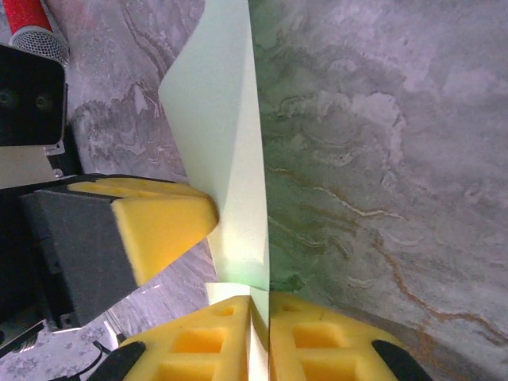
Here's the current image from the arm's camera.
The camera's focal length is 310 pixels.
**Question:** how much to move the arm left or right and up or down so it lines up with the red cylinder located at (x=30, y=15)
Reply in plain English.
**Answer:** 0.244 meters to the left and 0.102 meters up.

